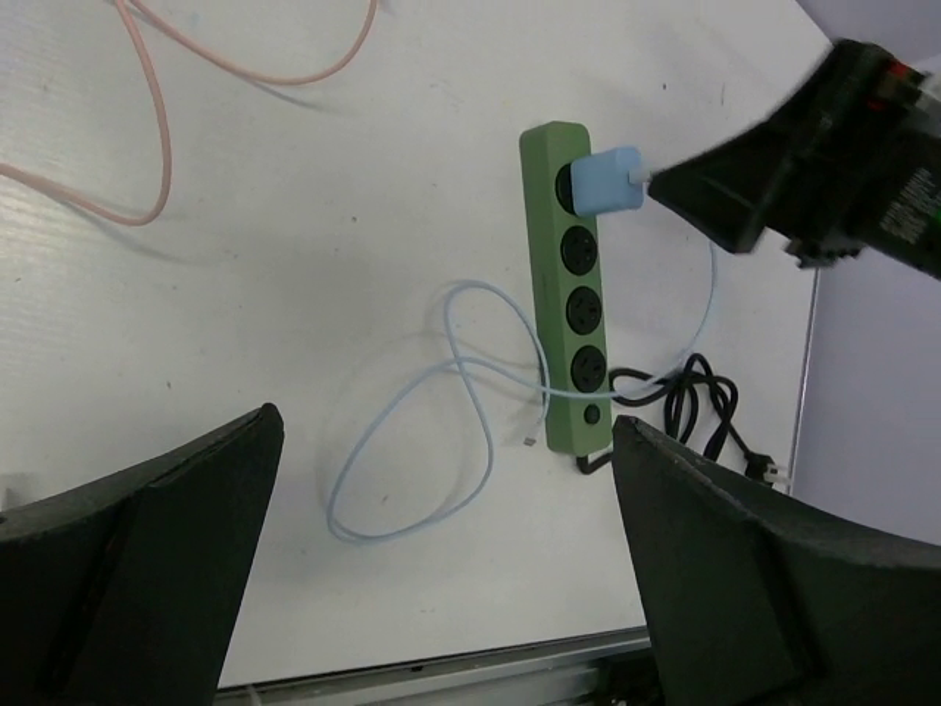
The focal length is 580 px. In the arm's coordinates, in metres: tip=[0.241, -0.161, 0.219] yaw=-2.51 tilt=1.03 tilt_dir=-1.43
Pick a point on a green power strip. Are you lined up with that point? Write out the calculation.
Green power strip: at (541, 294)
Where the gripper would land if lowered straight down: (227, 380)
Gap right in the picture ≈ 0.222 m
Gap up in the picture ≈ 0.059 m
Picture right, in the arm's axes = (cos(yaw), sin(yaw)) = (cos(-2.51), sin(-2.51)) = (-0.807, -0.590)
Picture up, in the arm's axes = (-sin(yaw), cos(yaw)) = (0.590, -0.807)
Move = gap right · picture right + gap up · picture up = 0.222 · (-0.807, -0.590) + 0.059 · (0.590, -0.807) = (-0.144, -0.179) m
Goal = tip + move = (0.241, -0.161) + (-0.144, -0.179) = (0.097, -0.340) m
Distance to move = √((-0.144)² + (-0.179)²) = 0.230 m
Lined up (within 0.02 m)? 0.230 ≥ 0.02, so no
